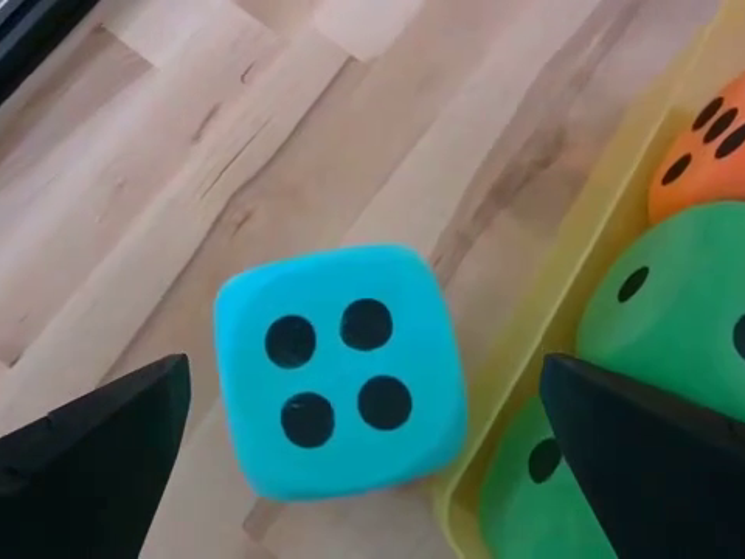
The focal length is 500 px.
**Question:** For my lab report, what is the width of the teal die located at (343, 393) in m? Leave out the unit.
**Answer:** 0.078

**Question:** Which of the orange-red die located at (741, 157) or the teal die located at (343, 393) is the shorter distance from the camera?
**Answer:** teal die

